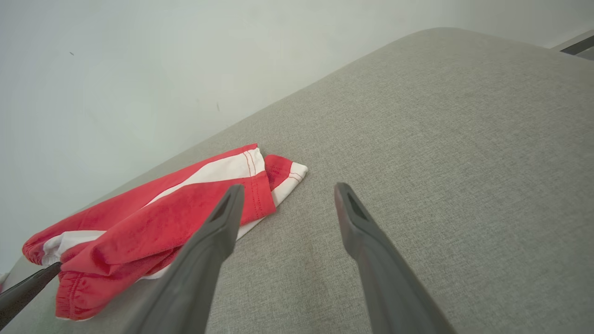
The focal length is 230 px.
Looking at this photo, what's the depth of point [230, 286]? I'd estimate 0.191m.
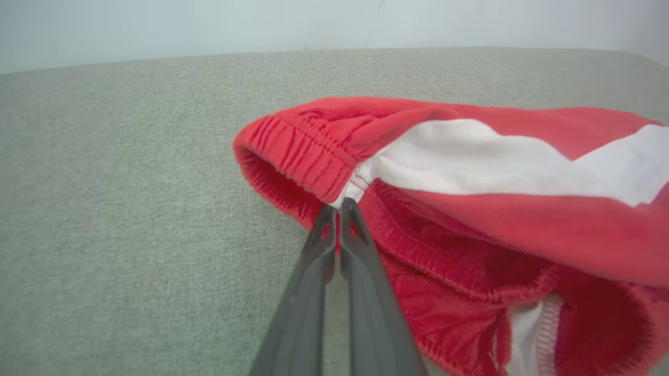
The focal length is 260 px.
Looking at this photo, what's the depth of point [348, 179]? I'd estimate 0.100m.
